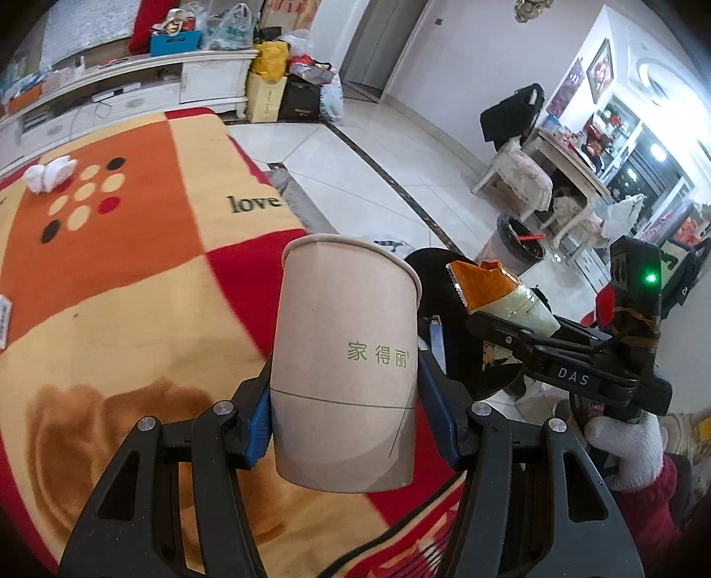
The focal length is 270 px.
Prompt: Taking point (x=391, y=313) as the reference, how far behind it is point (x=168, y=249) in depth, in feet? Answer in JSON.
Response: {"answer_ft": 0.3}

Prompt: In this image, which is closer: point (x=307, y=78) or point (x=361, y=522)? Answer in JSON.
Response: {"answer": "point (x=361, y=522)"}

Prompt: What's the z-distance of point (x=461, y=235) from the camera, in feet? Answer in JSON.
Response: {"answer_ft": 4.6}

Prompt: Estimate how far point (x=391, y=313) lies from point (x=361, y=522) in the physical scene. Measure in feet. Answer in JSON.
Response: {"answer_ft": 0.5}

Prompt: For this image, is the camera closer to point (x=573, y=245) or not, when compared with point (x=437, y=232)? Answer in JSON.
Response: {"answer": false}

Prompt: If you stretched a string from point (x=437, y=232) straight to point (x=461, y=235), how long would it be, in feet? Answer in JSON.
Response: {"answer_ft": 0.6}

